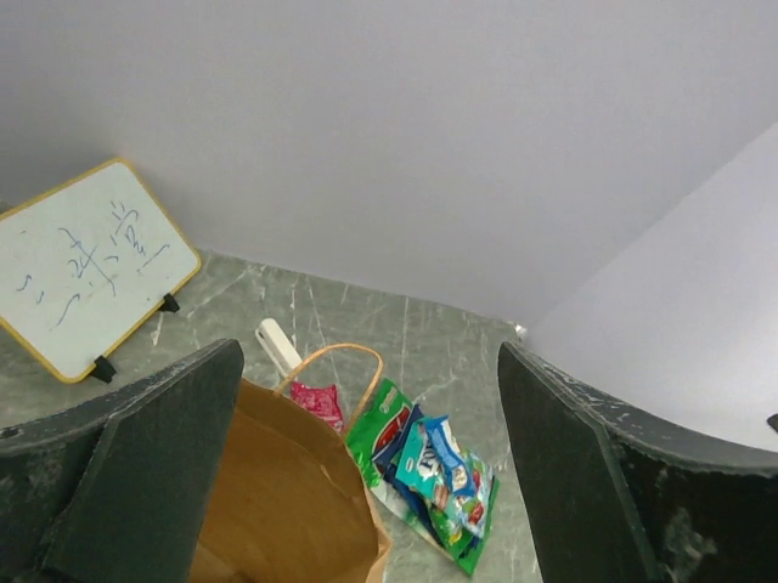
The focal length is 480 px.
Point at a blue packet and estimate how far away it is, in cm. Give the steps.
Location: (460, 482)
Endpoints: (435, 419), (465, 496)
Size in pixels = √((465 − 435)² + (496 − 419)²) = 83 px
Real size ≈ 11.7 cm
Distance from the camera = focal length × real size ÷ size in pixels = 480 × 11.7 ÷ 83 = 67.7 cm
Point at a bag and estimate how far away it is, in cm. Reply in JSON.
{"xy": [293, 516], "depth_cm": 49.9}
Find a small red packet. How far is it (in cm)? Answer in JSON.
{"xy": [320, 401], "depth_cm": 76.7}
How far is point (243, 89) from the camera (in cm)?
67.1
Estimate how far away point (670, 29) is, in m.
0.686
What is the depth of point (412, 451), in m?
0.717
